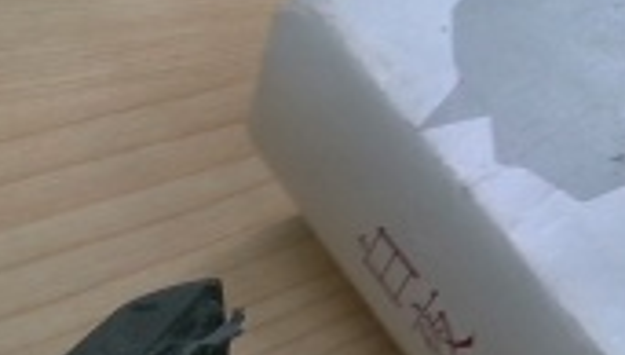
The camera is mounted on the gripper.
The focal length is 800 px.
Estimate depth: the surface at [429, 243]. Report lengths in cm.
~12.6 centimeters
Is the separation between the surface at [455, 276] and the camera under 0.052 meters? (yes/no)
No
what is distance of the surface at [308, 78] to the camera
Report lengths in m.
~0.128 meters
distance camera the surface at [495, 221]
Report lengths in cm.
~10.3 centimeters
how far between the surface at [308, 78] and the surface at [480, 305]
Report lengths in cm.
~4.4 centimeters
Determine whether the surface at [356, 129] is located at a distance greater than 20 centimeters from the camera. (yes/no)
No
